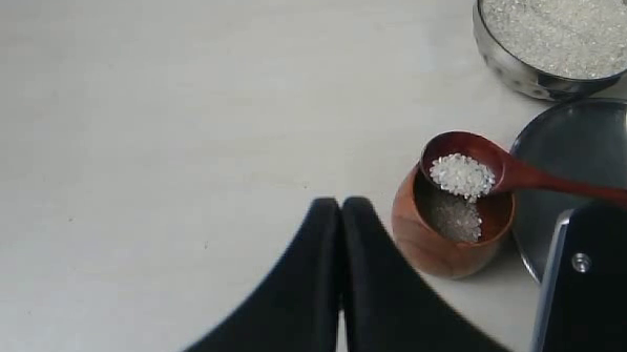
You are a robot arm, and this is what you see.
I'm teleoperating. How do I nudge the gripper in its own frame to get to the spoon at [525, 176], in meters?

right 0.118 m / down 0.087 m / forward 0.188 m

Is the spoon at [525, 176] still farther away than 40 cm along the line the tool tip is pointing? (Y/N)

N

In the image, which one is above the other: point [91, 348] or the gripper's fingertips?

the gripper's fingertips

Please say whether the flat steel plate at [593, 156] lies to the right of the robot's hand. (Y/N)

Y

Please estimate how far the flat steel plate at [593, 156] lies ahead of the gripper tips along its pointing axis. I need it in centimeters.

27.7 cm

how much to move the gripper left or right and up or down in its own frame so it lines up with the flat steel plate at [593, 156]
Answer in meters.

right 0.208 m / down 0.118 m

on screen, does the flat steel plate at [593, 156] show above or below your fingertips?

above

